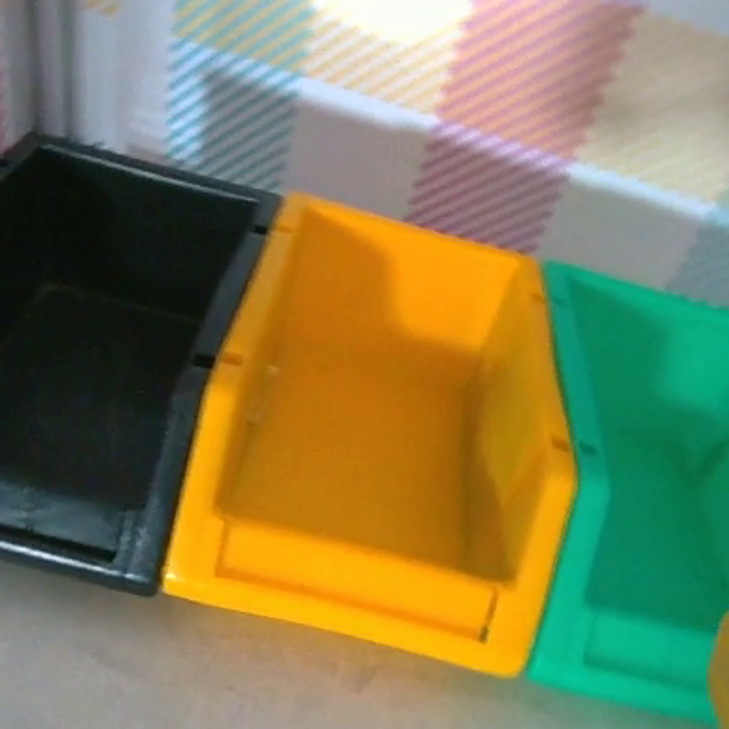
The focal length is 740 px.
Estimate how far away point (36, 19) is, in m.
0.450
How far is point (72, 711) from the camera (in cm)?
23.1
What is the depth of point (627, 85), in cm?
41.1
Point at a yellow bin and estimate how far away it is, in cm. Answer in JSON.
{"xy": [378, 478], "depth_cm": 32.4}
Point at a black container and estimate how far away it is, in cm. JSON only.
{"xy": [14, 369], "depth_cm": 33.1}
